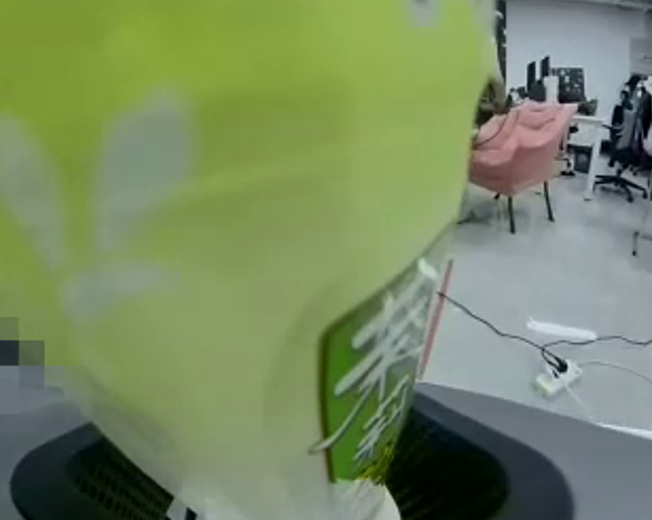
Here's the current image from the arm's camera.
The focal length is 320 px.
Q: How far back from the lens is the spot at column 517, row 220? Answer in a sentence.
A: The camera is separated from the spot at column 517, row 220 by 2206 millimeters.
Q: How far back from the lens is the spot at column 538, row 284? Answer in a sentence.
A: The camera is separated from the spot at column 538, row 284 by 1503 millimeters.
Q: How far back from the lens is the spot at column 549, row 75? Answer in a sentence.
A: The camera is separated from the spot at column 549, row 75 by 2362 millimeters.
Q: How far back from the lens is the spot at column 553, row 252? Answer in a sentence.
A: The camera is separated from the spot at column 553, row 252 by 1776 millimeters.
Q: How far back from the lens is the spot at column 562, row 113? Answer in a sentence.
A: The camera is separated from the spot at column 562, row 113 by 1894 millimeters.
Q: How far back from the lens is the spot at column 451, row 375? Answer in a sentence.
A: The camera is separated from the spot at column 451, row 375 by 1073 millimeters.
